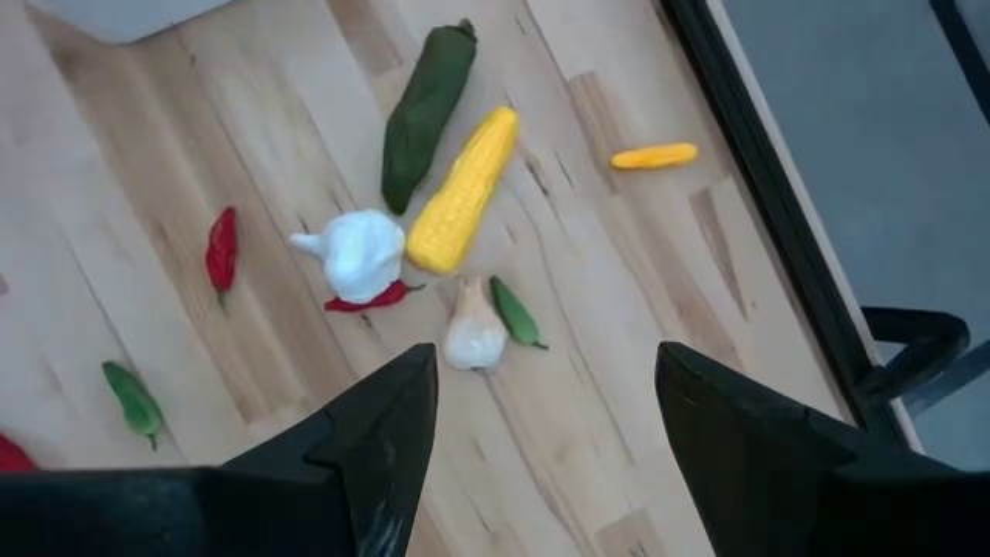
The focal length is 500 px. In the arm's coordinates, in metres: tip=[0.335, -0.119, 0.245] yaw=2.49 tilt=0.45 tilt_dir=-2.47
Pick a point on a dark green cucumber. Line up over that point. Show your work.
Dark green cucumber: at (426, 109)
Spot straight below the gripper: (478, 336)
Offset right in the picture ≈ -0.036 m
Offset up in the picture ≈ 0.146 m
Picture right, in the arm's axes = (cos(yaw), sin(yaw)) = (cos(2.49), sin(2.49)) = (-0.795, 0.606)
Picture up, in the arm's axes = (-sin(yaw), cos(yaw)) = (-0.606, -0.795)
Move = offset right · picture right + offset up · picture up = -0.036 · (-0.795, 0.606) + 0.146 · (-0.606, -0.795) = (-0.060, -0.138) m
Target = tip + move = (0.335, -0.119) + (-0.060, -0.138) = (0.275, -0.257) m
Length of the move = √((-0.060)² + (-0.138)²) = 0.150 m
Already lined up (within 0.02 m)? 0.150 ≥ 0.02, so no
